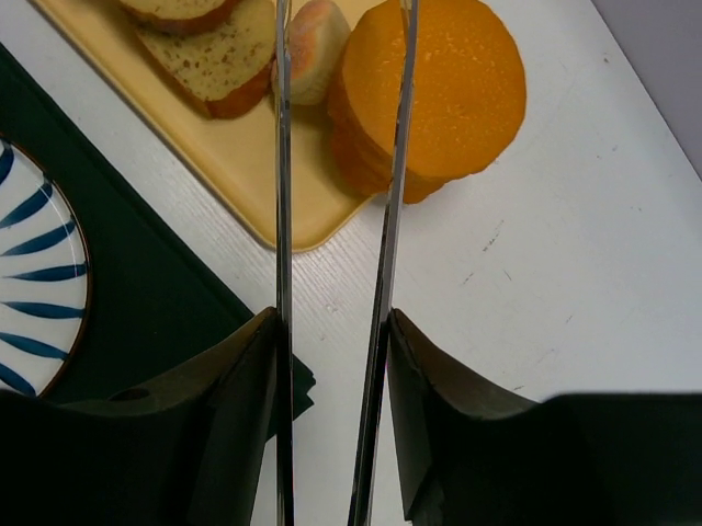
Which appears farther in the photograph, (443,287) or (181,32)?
(443,287)

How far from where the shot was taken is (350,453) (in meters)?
0.326

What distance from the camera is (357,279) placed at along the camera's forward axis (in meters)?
0.327

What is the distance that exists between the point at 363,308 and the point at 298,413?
0.090 m

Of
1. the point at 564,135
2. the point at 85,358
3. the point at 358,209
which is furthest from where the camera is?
the point at 564,135

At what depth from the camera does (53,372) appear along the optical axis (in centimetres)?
25.4

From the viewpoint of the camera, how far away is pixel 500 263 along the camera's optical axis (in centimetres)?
36.2

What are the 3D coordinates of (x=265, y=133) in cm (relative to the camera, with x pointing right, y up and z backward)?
(-6.1, 9.7, -30.5)

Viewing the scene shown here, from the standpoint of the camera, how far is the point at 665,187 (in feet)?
1.357

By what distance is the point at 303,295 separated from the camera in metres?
0.315

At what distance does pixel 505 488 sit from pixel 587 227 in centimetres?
40.0

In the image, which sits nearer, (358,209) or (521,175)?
(358,209)

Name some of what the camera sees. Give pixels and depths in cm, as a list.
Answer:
- orange cylinder (450, 88): 24.6 cm
- small bun (313, 49): 25.5 cm

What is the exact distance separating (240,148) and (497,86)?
17.2 cm

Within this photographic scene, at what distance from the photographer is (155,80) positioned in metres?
0.284

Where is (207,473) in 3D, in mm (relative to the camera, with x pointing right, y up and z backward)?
(-25, -35, -74)

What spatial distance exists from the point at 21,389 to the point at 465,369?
0.276m

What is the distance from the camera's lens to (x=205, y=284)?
0.887 feet
